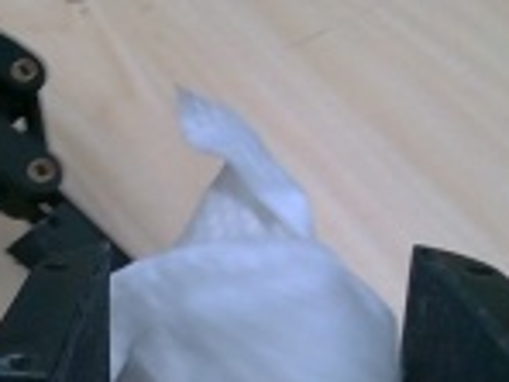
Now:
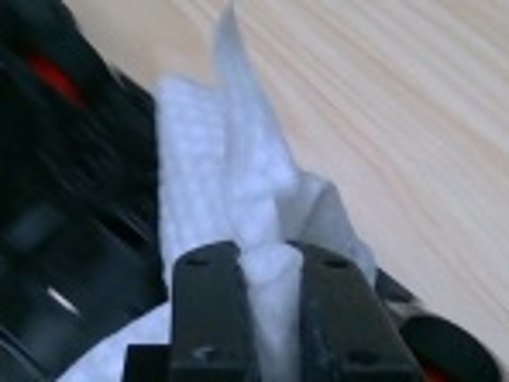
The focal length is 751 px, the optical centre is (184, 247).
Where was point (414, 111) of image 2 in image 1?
hidden
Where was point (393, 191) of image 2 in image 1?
out of view
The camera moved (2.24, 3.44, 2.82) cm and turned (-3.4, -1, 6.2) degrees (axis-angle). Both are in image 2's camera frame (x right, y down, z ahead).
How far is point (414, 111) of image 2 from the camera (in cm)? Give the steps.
In image 1: hidden, so can't triangulate
Depth by eye ≈ 18.3 cm
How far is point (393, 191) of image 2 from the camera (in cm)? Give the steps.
In image 1: out of view, so can't triangulate
Depth by eye ≈ 17.1 cm
